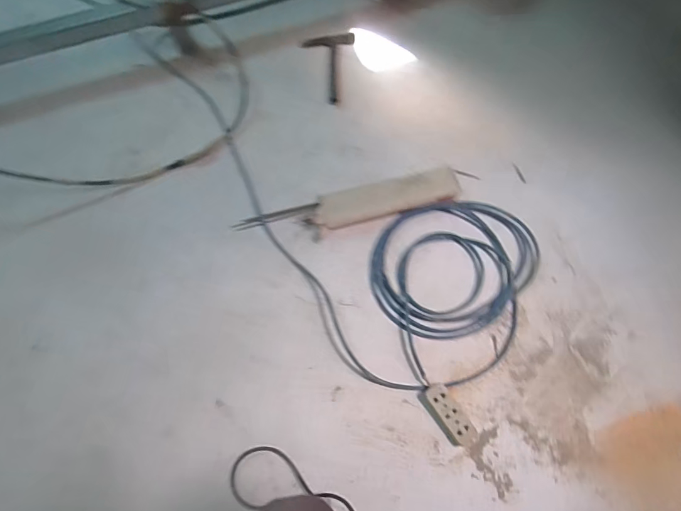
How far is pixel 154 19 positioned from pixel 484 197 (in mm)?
1003

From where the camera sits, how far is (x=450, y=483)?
0.727m

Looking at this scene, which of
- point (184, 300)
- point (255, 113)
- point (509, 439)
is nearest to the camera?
point (509, 439)

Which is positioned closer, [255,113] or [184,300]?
[184,300]

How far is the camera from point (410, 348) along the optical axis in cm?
79.5

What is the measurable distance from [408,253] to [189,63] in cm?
86.6

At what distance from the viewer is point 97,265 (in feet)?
3.056

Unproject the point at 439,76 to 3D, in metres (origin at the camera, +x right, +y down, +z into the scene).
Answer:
(0.260, -0.471, 1.063)

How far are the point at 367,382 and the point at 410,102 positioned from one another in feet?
2.325

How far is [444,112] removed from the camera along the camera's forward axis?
3.376 feet

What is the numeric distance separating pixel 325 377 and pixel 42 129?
1.017 m

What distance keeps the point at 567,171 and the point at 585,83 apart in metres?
0.200

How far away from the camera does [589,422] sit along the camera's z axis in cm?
73.9

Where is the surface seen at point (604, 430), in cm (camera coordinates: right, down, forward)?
(48.0, 32.0, 72.9)

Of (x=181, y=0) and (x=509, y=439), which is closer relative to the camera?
(x=509, y=439)

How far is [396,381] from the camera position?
2.565 feet

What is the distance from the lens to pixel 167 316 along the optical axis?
88.7 cm

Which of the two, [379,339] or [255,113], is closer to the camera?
[379,339]

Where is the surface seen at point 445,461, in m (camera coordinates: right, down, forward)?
(0.194, 0.378, 0.741)

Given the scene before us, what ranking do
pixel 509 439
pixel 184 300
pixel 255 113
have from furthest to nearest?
pixel 255 113 → pixel 184 300 → pixel 509 439

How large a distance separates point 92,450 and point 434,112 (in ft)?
3.521

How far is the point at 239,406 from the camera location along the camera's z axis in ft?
2.595

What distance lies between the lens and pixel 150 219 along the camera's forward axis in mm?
959
